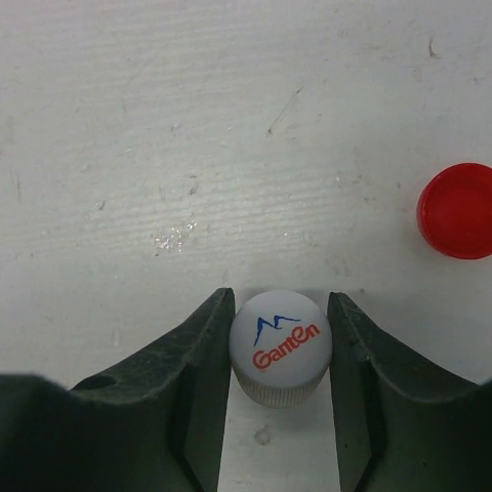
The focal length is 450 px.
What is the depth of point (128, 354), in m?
0.17
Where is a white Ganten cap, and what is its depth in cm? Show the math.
Location: (279, 332)
Edges: (272, 291), (289, 405)
Size in pixels = sqrt((289 - 272)**2 + (405 - 291)**2) = 115 px
Physical size ~ 3.2 cm
Depth = focal length * physical size / size in pixels = 450 * 3.2 / 115 = 12.5 cm
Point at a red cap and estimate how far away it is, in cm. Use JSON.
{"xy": [466, 207], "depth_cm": 15.1}
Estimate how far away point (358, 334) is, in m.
0.10
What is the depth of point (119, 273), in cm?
17.1
